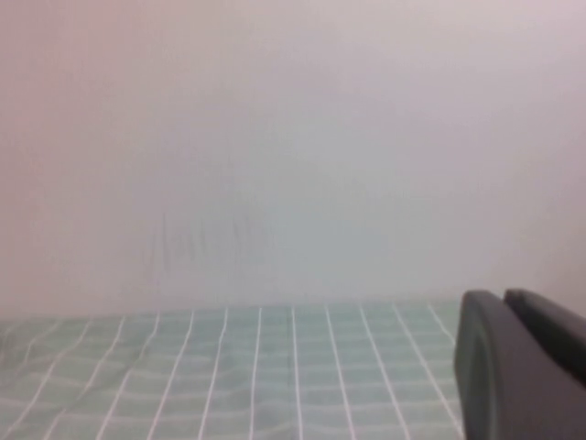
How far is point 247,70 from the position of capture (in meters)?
0.706

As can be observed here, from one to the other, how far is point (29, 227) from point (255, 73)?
38.8 centimetres

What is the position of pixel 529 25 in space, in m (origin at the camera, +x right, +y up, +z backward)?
(0.301, 0.249, -0.689)

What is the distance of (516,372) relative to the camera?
0.211 feet

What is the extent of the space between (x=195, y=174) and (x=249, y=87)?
0.139 m

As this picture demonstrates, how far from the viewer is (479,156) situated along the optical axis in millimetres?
744

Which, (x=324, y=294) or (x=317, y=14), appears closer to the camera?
(x=317, y=14)

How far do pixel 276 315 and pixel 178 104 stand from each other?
1.057 ft

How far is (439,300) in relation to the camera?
813mm

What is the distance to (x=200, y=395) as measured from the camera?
0.591 metres

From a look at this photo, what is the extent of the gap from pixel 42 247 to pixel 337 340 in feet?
1.446

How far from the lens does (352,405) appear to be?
55.4 cm

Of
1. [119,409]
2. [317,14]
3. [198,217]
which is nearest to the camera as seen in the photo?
[119,409]

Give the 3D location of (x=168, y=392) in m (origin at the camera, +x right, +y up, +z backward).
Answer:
(-0.127, -0.179, -0.599)

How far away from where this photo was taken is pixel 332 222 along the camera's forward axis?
0.776m

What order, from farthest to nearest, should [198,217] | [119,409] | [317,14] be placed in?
[198,217] → [317,14] → [119,409]

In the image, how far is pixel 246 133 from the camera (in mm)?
734

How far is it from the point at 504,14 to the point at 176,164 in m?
0.458

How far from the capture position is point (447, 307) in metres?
0.786

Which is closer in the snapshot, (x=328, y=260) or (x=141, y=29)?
(x=141, y=29)

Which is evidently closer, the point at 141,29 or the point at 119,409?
the point at 119,409

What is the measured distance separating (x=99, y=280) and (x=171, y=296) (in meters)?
0.107

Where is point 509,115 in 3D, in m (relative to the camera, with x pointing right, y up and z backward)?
(0.291, 0.145, -0.726)
